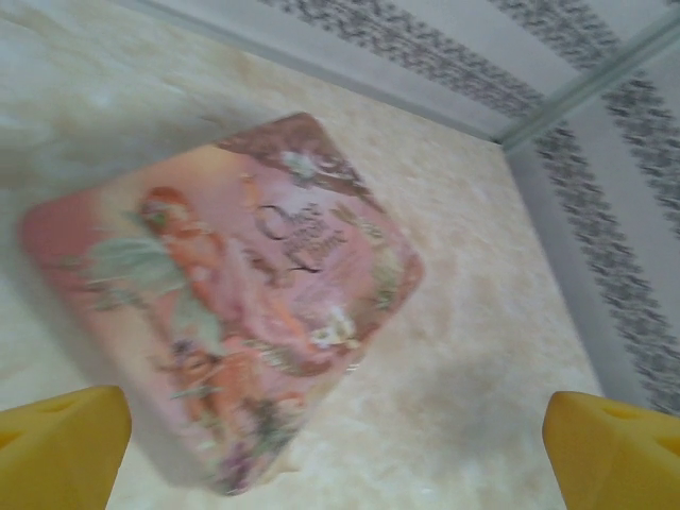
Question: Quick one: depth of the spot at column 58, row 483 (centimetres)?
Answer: 7.2

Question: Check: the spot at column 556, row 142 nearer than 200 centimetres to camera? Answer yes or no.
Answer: Yes

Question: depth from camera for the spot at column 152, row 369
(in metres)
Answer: 0.207

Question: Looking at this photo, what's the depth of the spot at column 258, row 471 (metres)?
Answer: 0.217

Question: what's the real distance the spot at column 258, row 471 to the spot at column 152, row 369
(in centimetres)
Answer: 7.7

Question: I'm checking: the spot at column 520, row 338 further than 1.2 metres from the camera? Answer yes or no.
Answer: No

